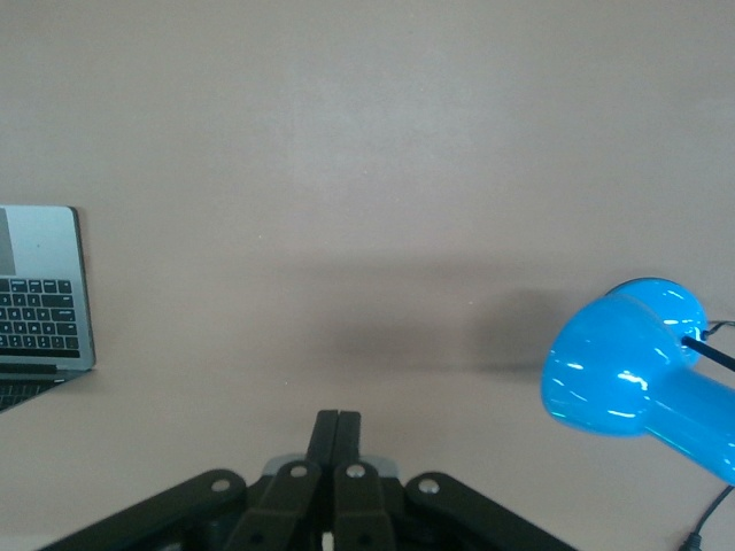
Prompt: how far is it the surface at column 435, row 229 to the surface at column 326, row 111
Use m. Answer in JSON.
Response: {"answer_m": 0.185}

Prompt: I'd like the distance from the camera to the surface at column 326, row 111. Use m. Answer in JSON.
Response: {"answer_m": 0.507}

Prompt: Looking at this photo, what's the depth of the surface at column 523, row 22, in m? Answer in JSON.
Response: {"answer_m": 0.481}

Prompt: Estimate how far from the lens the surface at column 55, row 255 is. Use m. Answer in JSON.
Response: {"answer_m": 0.544}

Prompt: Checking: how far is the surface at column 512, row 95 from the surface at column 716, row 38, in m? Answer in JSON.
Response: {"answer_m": 0.221}

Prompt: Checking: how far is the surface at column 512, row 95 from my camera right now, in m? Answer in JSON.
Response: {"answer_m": 0.496}

